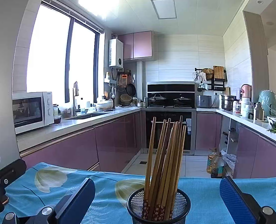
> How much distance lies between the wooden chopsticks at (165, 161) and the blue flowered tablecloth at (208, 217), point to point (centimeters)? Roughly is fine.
Best guess: 16 cm.
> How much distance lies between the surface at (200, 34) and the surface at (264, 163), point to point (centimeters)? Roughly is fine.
Best guess: 278 cm.
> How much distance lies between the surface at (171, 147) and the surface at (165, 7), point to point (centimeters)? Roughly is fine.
Best guess: 222 cm.
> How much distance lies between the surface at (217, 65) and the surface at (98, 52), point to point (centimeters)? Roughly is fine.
Best guess: 218 cm.
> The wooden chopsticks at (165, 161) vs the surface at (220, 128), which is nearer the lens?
The wooden chopsticks at (165, 161) is closer to the camera.
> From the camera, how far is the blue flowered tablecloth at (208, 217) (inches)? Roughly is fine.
About 9 in.
